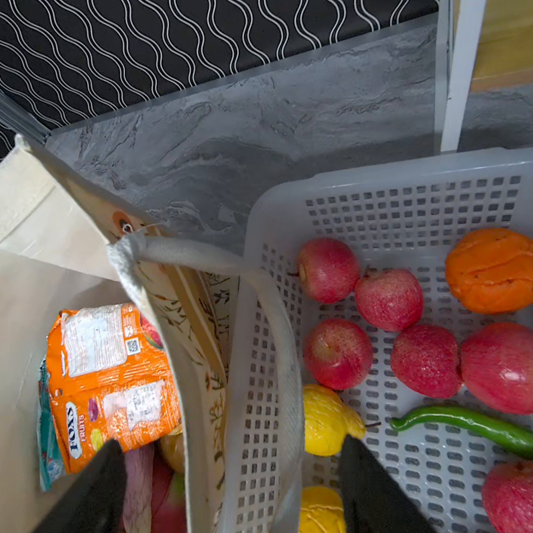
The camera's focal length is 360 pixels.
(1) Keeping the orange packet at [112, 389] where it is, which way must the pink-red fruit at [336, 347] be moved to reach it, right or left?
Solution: left
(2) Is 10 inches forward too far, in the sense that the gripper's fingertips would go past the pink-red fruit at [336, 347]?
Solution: yep
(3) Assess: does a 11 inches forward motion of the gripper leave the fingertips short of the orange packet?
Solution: nope
